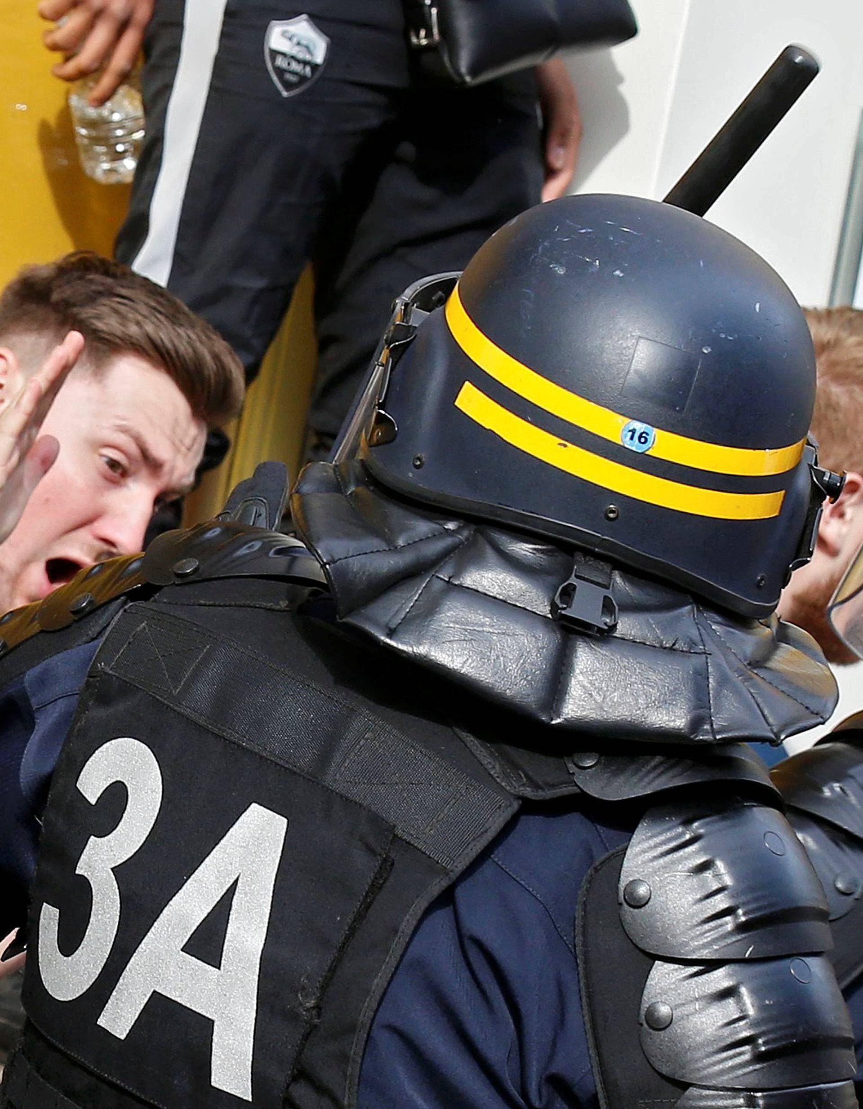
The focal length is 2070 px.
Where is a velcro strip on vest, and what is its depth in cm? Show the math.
Pixel: (303, 728)
Edges: (113, 628), (486, 827)
Size in the image = sqrt((486 - 113)^2 + (827 - 628)^2) = 423 px
True size ≈ 23.8 cm
Distance = focal length * true size / size in the image = 2070 * 23.8 / 423 = 116.5 cm
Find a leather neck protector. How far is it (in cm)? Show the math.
Pixel: (536, 653)
Edges: (296, 525), (820, 720)
Size in the image = sqrt((820 - 296)^2 + (720 - 525)^2) = 559 px
True size ≈ 31.0 cm
Distance = focal length * true size / size in the image = 2070 * 31.0 / 559 = 114.8 cm
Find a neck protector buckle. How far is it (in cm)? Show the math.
Pixel: (587, 598)
Edges: (586, 555), (588, 634)
Size in the image = sqrt((588 - 586)^2 + (634 - 555)^2) = 79 px
True size ≈ 4.4 cm
Distance = focal length * true size / size in the image = 2070 * 4.4 / 79 = 115.3 cm
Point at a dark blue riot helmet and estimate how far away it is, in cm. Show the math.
Pixel: (611, 395)
Edges: (389, 328), (838, 479)
Size in the image = sqrt((838 - 389)^2 + (479 - 328)^2) = 474 px
True size ≈ 27.6 cm
Distance = focal length * true size / size in the image = 2070 * 27.6 / 474 = 120.5 cm
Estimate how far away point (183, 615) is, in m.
1.230
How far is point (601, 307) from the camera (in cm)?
119.6
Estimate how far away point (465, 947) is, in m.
1.123
